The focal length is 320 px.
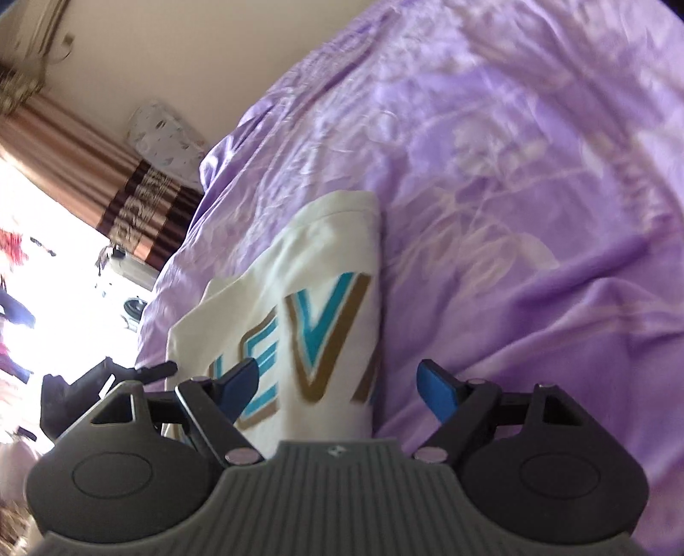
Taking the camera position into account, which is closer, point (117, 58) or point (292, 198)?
point (292, 198)

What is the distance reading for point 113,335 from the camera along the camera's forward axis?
1995 millimetres

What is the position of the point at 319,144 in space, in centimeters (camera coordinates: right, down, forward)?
(-2.3, -17.7, 36.9)

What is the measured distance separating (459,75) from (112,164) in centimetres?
185.4

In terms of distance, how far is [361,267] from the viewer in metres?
0.201

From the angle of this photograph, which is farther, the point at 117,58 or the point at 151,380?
the point at 117,58

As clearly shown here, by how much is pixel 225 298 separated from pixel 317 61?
0.715 m

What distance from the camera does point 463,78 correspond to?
22.8 cm

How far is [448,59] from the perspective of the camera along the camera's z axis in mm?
260

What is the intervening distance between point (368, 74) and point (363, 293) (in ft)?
1.264

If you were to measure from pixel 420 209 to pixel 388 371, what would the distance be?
0.114 meters

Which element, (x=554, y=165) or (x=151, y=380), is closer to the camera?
(x=554, y=165)

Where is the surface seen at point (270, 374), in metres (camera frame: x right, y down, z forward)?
(-0.043, 0.054, 0.193)

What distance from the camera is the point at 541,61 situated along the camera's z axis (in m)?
0.172

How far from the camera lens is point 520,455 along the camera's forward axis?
0.051 m

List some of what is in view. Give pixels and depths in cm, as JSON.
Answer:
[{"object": "purple bedspread", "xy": [535, 192], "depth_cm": 15.3}, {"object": "brown striped curtain", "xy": [107, 184], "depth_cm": 128.8}]

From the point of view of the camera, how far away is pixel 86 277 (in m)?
1.794

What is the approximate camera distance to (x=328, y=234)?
0.221 metres
